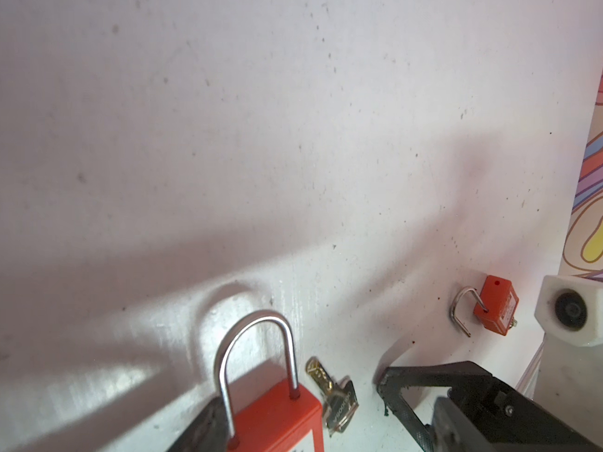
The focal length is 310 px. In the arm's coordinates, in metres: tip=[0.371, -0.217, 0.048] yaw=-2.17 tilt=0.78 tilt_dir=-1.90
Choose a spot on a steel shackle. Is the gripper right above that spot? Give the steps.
Steel shackle: pixel (260, 316)
Going straight down, the gripper lands at: (258, 361)
Offset right in the picture ≈ -0.001 m
Offset up in the picture ≈ 0.020 m
Picture right, in the arm's axes = (cos(yaw), sin(yaw)) = (cos(-2.17), sin(-2.17)) = (-0.564, -0.826)
Picture up, in the arm's axes = (-sin(yaw), cos(yaw)) = (0.826, -0.564)
Move = offset right × picture right + offset up × picture up = -0.001 × (-0.564, -0.826) + 0.020 × (0.826, -0.564) = (0.017, -0.010) m
Target = tip + move = (0.371, -0.217) + (0.017, -0.010) = (0.388, -0.227) m
Distance to move = √(0.017² + (-0.010)²) = 0.01972 m
Lined up (within 0.02 m)? 0.01972 < 0.02, so yes
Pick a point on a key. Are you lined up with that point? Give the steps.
Key: pixel (340, 404)
Going straight down, the gripper lands at: (258, 361)
Offset right in the picture ≈ 0.044 m
Offset up in the picture ≈ -0.045 m
Picture right, in the arm's axes = (cos(yaw), sin(yaw)) = (cos(-2.17), sin(-2.17)) = (-0.564, -0.826)
Picture up, in the arm's axes = (-sin(yaw), cos(yaw)) = (0.826, -0.564)
Move = offset right × picture right + offset up × picture up = 0.044 × (-0.564, -0.826) + (-0.045) × (0.826, -0.564) = (-0.062, -0.011) m
Target = tip + move = (0.371, -0.217) + (-0.062, -0.011) = (0.309, -0.228) m
Distance to move = √((-0.062)² + (-0.011)²) = 0.063 m
Lined up (within 0.02 m)? 0.063 ≥ 0.02, so no
